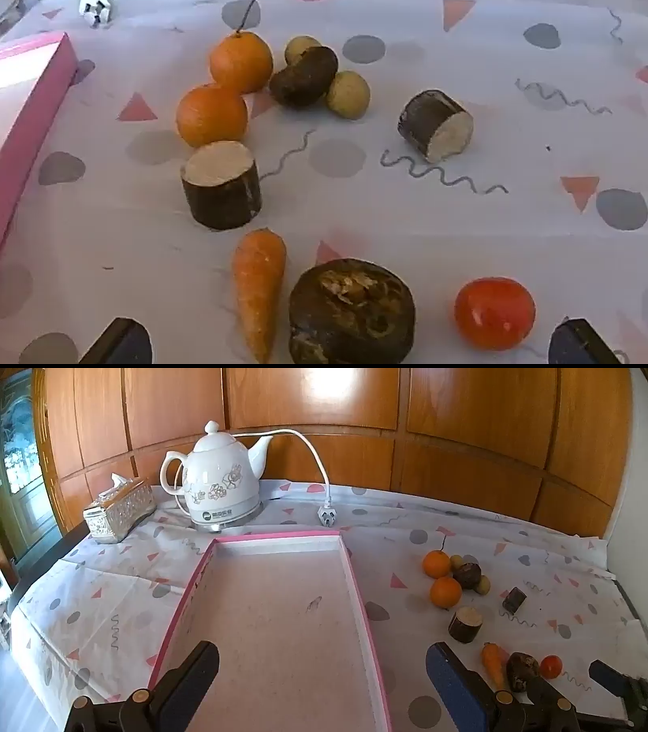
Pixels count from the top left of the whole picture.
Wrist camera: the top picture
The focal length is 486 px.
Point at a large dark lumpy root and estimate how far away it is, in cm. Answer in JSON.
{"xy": [350, 315], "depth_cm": 16.1}
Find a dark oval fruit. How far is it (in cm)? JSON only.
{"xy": [303, 77], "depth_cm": 27.1}
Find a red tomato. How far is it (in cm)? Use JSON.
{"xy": [494, 311], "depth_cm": 16.8}
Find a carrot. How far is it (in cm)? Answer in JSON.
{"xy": [259, 290], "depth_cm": 18.0}
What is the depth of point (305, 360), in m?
0.160
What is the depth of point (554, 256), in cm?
20.6
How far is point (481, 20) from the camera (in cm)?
34.2
